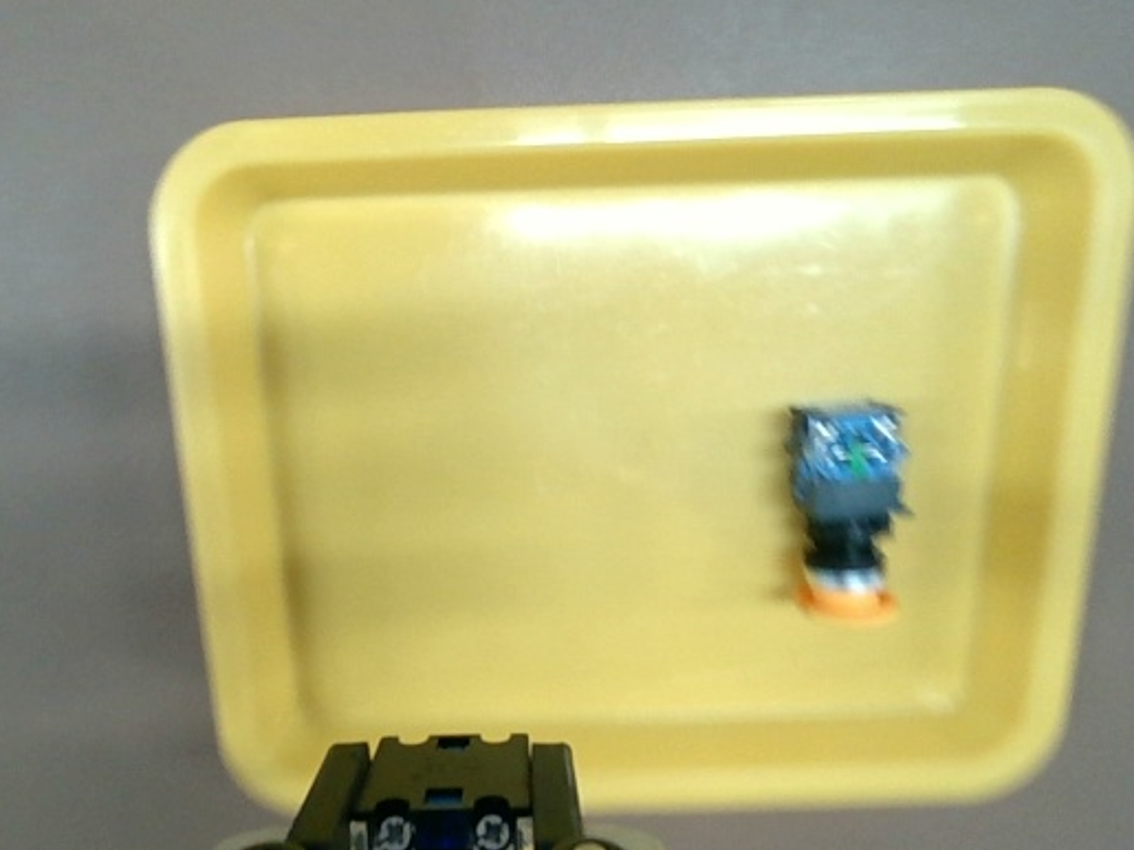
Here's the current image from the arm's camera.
Prompt: Check whether the yellow tray measures more than 0.2 meters from side to side. Answer yes or no.
Response: Yes.

Prompt: please estimate depth for the yellow tray
Round it.
Response: 0.33 meters.

